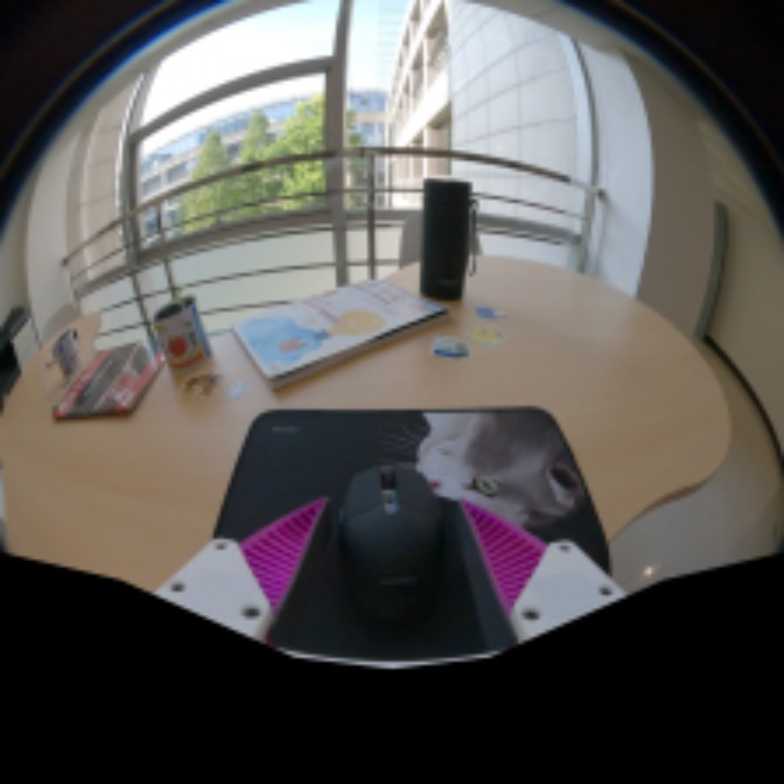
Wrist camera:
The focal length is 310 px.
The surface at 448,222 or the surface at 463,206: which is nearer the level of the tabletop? The surface at 448,222.
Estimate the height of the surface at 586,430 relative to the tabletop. 0.00 metres.
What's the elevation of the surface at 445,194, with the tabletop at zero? 0.18 metres.
